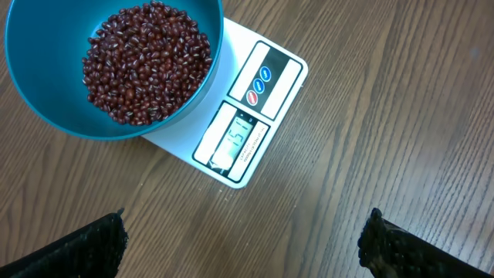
the white scale at (289, 77) up/down offset (gripper frame) ... Up 0.6 inches.
gripper move toward the teal bowl at (46, 116) ... Left 5.7 inches, up 0.4 inches, forward 3.8 inches.
distance from fingertips to the display at (235, 139) ... 6.4 inches.
lateral correction for the white scale at (289, 77) ... Right 1.7 inches.
forward distance from the gripper tips along the approach axis to the white scale at (289, 77) ... 7.5 inches.
